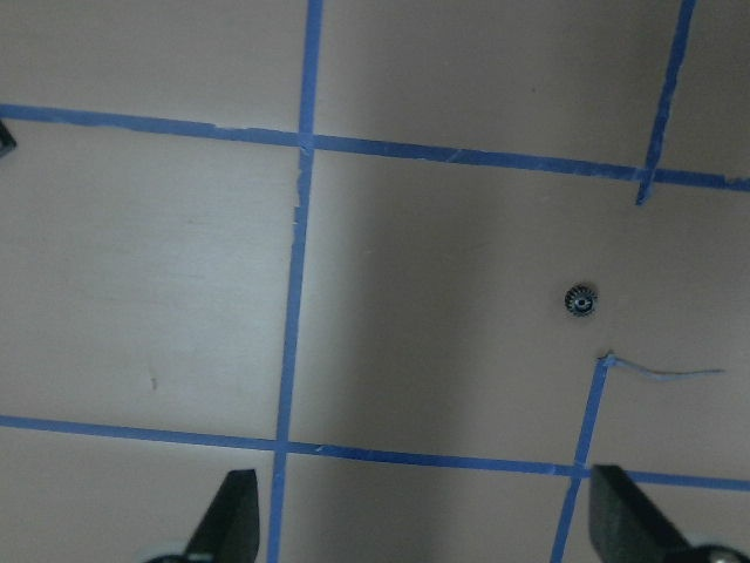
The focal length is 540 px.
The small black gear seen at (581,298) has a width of 0.023 m.
